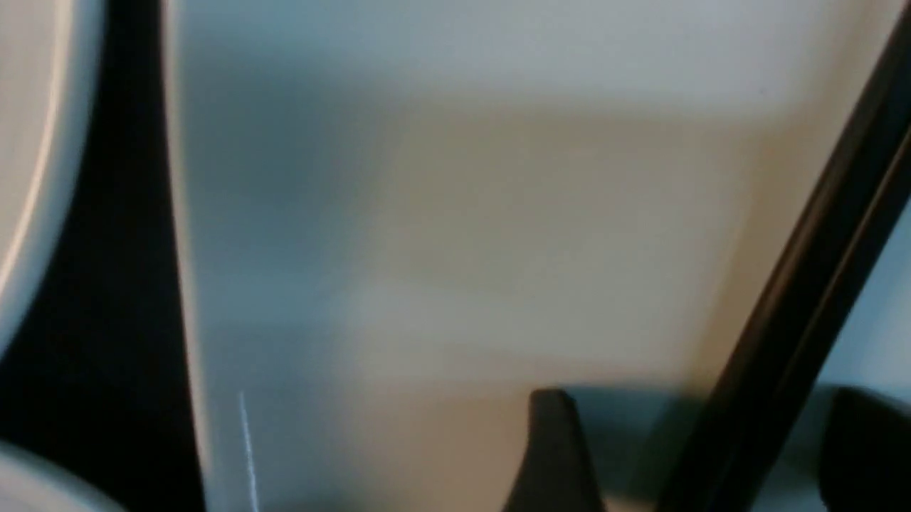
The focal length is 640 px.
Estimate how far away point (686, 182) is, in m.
0.106
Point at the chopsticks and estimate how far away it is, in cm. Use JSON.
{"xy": [803, 313], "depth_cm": 10.7}
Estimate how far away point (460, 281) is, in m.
0.113
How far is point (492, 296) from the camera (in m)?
0.114
